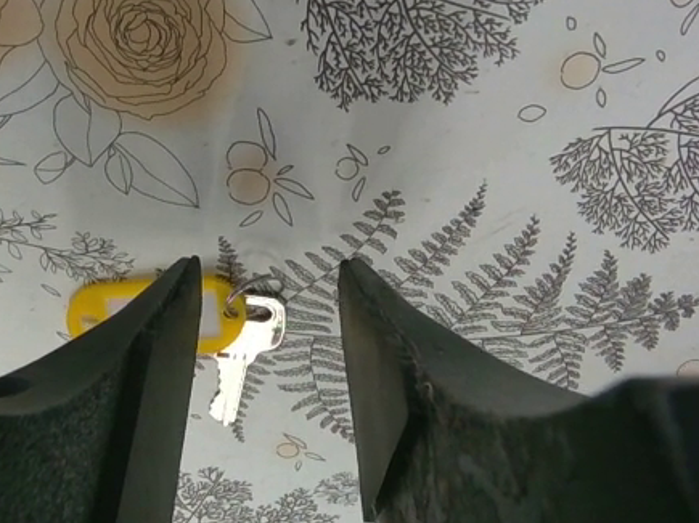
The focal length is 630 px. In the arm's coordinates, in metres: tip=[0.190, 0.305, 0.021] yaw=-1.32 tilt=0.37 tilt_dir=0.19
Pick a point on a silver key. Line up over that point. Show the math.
Silver key: at (262, 334)
Where the gripper would land: (270, 237)
Error right in the image ~ -0.003 m
Error up in the image ~ -0.031 m
Image right, in the arm's axes = (cos(yaw), sin(yaw)) = (cos(-1.32), sin(-1.32)) = (0.248, -0.969)
Image up, in the arm's axes = (-sin(yaw), cos(yaw)) = (0.969, 0.248)
Move = error right * image right + error up * image up = -0.003 * (0.248, -0.969) + (-0.031) * (0.969, 0.248) = (-0.031, -0.005) m
Target = tip + move = (0.190, 0.305) + (-0.031, -0.005) = (0.159, 0.300) m
Length of the move = sqrt((-0.031)**2 + (-0.005)**2) = 0.031 m
Lined up before the move (within 0.02 m)? 0.031 >= 0.02, so no
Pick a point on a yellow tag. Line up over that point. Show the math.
Yellow tag: at (98, 302)
Where the gripper would land: (270, 237)
Error right in the image ~ -0.046 m
Error up in the image ~ -0.017 m
Image right, in the arm's axes = (cos(yaw), sin(yaw)) = (cos(-1.32), sin(-1.32)) = (0.248, -0.969)
Image up, in the arm's axes = (-sin(yaw), cos(yaw)) = (0.969, 0.248)
Move = error right * image right + error up * image up = -0.046 * (0.248, -0.969) + (-0.017) * (0.969, 0.248) = (-0.028, 0.040) m
Target = tip + move = (0.190, 0.305) + (-0.028, 0.040) = (0.162, 0.345) m
Length of the move = sqrt((-0.028)**2 + 0.040**2) = 0.049 m
Lined up before the move (within 0.02 m)? 0.049 >= 0.02, so no
